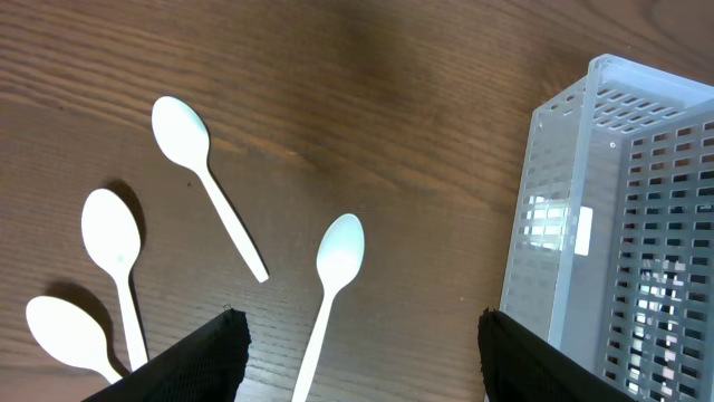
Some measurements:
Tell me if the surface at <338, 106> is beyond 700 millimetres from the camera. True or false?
false
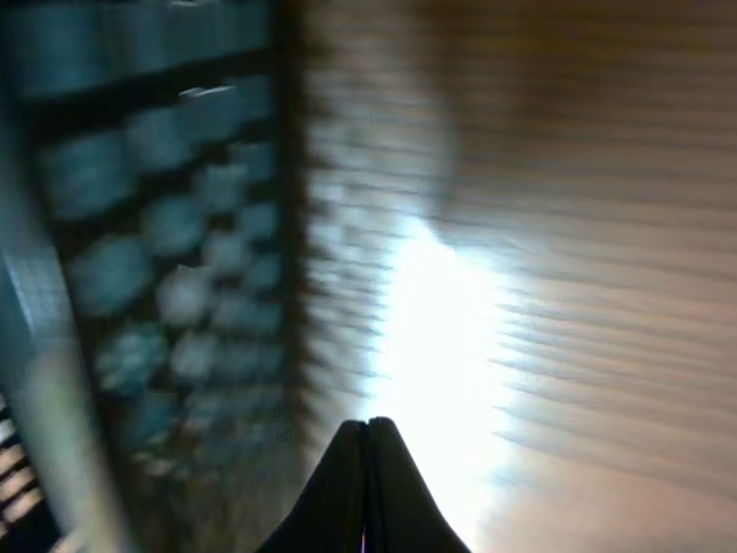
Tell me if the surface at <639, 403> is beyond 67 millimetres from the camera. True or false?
true
